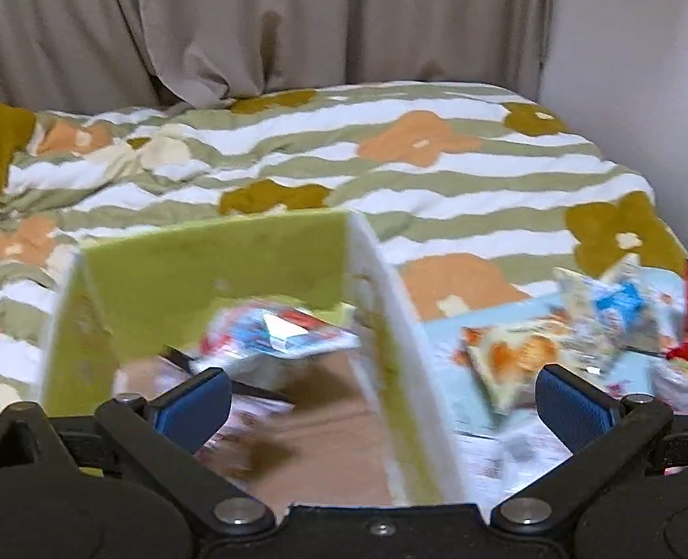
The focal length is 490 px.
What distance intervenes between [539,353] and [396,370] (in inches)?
5.17

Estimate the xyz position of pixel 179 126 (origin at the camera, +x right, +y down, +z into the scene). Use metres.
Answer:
(-0.409, -0.369, 1.097)

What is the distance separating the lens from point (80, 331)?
1.135 feet

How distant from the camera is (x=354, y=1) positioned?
50.91 inches

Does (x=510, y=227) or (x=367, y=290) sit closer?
(x=367, y=290)

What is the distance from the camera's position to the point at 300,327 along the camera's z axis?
0.353 meters

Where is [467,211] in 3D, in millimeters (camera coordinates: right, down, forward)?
(242, -133, 926)

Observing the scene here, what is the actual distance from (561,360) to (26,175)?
43.01 inches

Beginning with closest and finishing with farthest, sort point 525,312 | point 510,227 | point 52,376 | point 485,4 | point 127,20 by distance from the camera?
point 52,376
point 525,312
point 510,227
point 127,20
point 485,4

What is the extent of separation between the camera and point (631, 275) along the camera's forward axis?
431 mm

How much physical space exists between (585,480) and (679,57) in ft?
4.127

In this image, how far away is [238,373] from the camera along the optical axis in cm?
33.7

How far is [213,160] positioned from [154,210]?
0.212 m

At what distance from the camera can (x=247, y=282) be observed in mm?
430

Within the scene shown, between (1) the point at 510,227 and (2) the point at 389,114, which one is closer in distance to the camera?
(1) the point at 510,227

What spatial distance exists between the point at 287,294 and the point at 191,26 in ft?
3.511

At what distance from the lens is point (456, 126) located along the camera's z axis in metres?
1.131

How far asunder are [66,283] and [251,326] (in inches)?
6.12

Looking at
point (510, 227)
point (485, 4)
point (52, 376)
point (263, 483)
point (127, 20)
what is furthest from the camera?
point (485, 4)

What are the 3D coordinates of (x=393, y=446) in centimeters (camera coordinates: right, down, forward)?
(3.8, 13.2, 36.5)

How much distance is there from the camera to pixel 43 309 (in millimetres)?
655

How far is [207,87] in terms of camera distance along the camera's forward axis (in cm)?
118.0

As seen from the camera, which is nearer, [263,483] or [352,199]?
[263,483]
